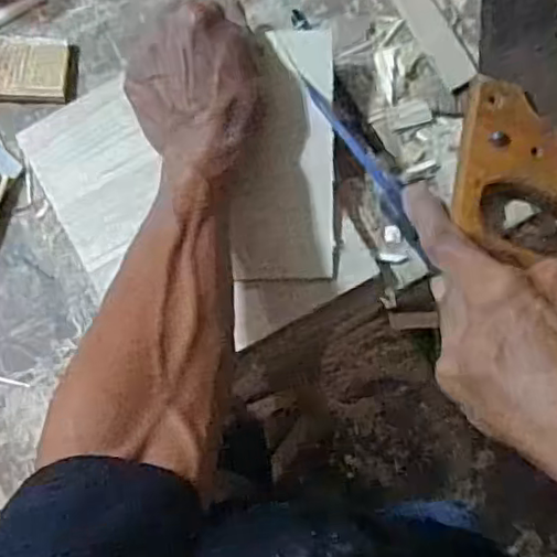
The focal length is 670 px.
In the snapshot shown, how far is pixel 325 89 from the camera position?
0.466 meters

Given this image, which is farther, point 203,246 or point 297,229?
point 297,229

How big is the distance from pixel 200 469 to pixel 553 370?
0.490 ft

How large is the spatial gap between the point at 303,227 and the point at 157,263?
0.150 m

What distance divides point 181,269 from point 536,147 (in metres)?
0.274

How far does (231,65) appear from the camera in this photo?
421mm

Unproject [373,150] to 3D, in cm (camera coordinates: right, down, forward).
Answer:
(6.3, -8.8, 49.7)

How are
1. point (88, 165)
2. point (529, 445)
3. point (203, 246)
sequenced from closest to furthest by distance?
point (529, 445) → point (203, 246) → point (88, 165)

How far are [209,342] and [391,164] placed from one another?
9.41 inches

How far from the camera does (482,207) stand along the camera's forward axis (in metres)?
0.470

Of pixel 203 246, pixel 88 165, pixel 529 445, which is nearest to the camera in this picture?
pixel 529 445

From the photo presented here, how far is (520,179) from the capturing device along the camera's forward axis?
0.477m

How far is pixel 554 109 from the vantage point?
50.0cm

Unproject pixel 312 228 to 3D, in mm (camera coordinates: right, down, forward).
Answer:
(20, -32, 460)

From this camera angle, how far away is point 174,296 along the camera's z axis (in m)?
0.319

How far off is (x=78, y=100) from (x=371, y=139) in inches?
8.21

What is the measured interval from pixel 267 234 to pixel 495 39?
214 mm

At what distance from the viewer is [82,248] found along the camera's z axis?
459 mm

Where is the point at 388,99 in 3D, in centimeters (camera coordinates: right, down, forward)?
(7.4, -12.4, 50.2)

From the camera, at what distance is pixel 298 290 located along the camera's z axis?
456 millimetres

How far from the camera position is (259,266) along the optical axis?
0.456 meters

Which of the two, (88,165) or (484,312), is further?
(88,165)
